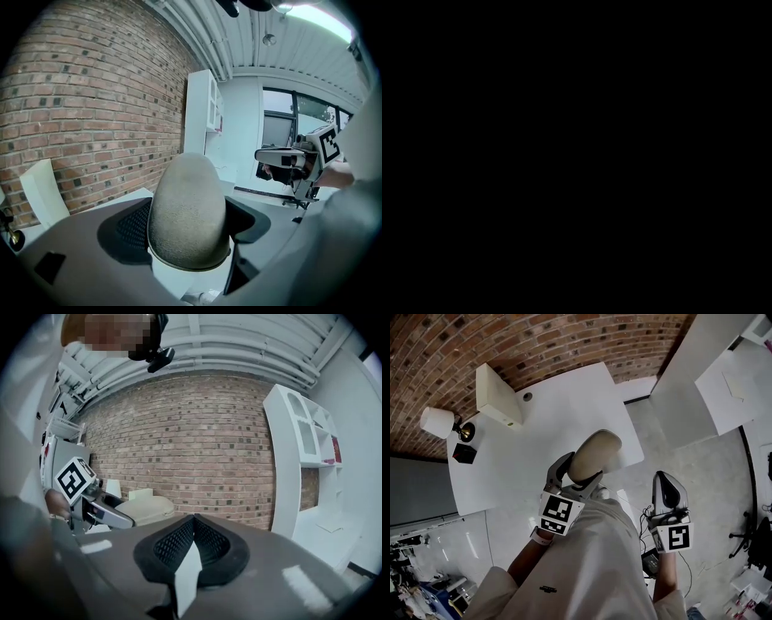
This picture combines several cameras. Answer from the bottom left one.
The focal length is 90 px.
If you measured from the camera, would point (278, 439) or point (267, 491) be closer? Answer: Point (278, 439).
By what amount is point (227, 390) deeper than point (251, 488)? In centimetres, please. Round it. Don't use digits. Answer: Twelve centimetres.
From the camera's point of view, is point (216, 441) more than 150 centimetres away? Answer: No.
